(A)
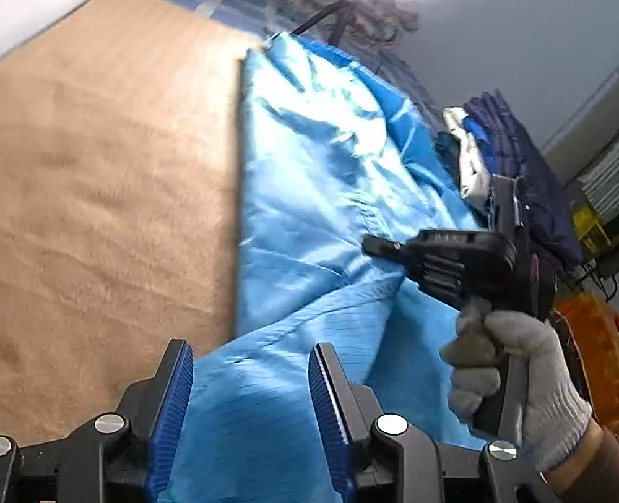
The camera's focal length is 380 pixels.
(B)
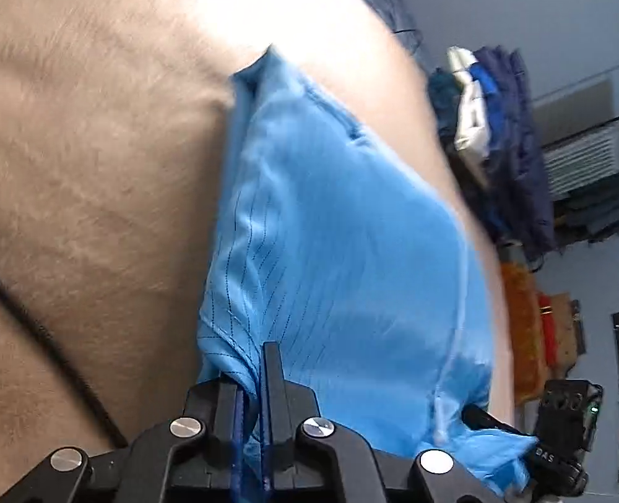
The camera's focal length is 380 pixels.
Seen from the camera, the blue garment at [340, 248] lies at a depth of 17.6 centimetres.
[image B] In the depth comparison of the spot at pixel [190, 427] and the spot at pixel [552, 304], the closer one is the spot at pixel [190, 427].
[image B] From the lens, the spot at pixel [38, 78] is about 10.6 centimetres away.
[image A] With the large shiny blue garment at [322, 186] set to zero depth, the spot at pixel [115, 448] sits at -33.0 centimetres.
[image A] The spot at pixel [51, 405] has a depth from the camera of 14.8 centimetres.
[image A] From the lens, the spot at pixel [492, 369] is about 25.2 centimetres away.
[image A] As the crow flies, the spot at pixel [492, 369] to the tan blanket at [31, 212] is 33.9 centimetres.
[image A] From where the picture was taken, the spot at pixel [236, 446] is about 17.3 centimetres away.
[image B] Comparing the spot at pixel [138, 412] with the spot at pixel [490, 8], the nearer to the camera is the spot at pixel [138, 412].
